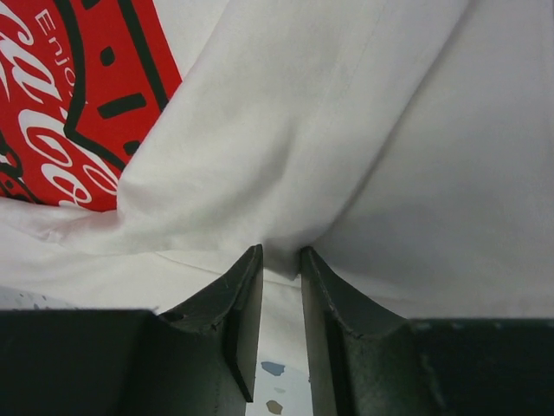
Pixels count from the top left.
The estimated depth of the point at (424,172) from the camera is 11.4 cm.
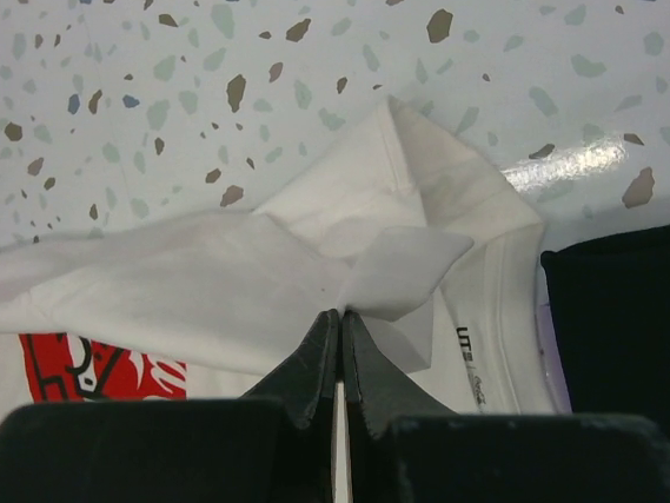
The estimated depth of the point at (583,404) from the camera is 21.5 cm.
